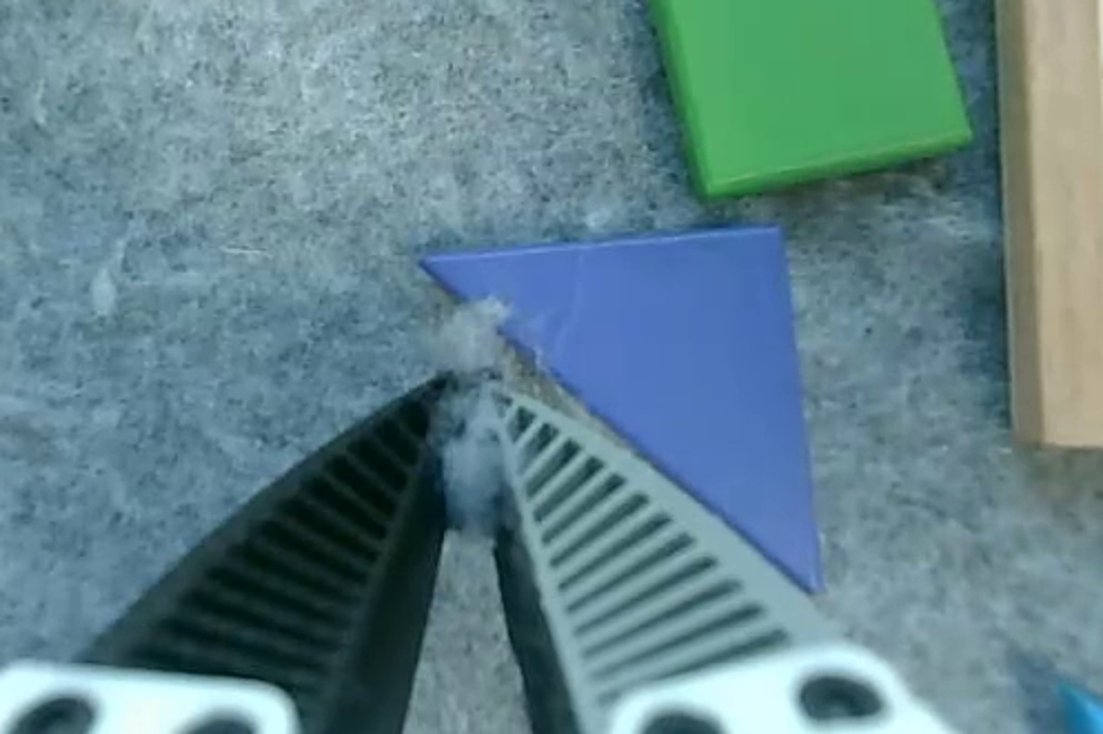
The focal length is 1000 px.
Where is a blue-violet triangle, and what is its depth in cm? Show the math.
Location: (684, 364)
Opposite edges: (618, 429), (780, 235)
Size in pixels = √((780 − 618)² + (429 − 235)²) = 253 px
Real size ≈ 3.2 cm
Depth = focal length × real size ÷ size in pixels = 1000 × 3.2 ÷ 253 = 12.6 cm
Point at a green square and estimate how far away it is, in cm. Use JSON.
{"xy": [804, 45], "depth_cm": 13.0}
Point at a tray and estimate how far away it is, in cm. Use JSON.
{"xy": [1050, 149], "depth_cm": 12.5}
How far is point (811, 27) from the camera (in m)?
0.130
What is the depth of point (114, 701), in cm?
7.2
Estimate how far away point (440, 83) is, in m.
0.143
